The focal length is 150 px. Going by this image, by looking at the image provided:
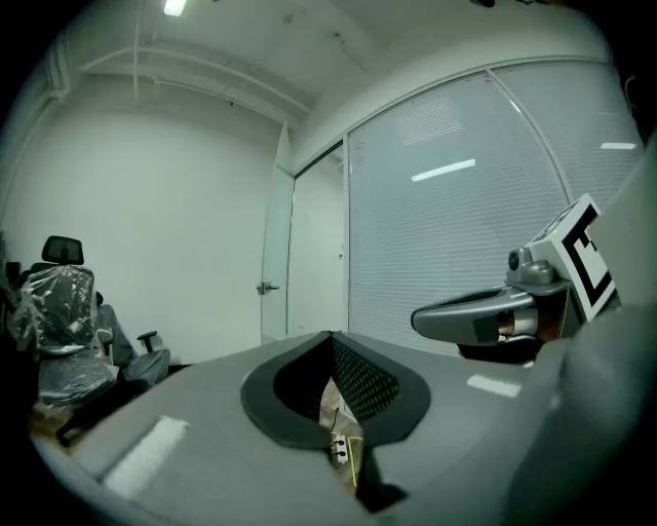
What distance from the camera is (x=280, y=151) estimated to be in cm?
92.3

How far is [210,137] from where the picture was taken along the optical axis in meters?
1.194

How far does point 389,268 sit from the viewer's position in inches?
31.80

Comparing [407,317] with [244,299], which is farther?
[244,299]

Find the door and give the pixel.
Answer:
(275, 258)

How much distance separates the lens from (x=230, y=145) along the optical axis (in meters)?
1.371

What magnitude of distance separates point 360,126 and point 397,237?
0.987m

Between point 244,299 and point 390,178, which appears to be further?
point 244,299

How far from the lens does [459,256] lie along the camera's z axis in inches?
22.17

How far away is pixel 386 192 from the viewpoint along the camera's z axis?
0.853 m

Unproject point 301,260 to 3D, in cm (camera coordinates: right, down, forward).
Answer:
(-28.1, -0.2, 152.6)

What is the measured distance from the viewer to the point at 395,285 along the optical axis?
0.774 m

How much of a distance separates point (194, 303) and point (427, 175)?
2.006 meters

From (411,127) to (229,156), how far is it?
5.897 feet

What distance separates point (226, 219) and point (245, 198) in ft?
1.083

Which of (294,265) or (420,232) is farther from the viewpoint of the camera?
(294,265)

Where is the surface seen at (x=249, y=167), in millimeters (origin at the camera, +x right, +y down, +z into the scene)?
(-944, -1102, 1565)

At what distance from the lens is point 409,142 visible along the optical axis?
747 mm
